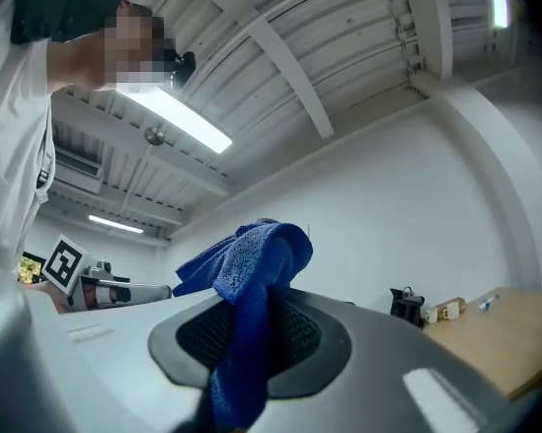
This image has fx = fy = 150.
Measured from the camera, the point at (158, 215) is 99.7 inches away.
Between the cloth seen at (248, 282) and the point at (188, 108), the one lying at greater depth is the point at (188, 108).
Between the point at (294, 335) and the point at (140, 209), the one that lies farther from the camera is the point at (140, 209).
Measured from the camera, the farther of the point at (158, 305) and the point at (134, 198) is the point at (134, 198).
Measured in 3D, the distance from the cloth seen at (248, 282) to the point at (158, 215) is 130.8 inches.
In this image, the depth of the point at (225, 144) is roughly 45.0 inches.
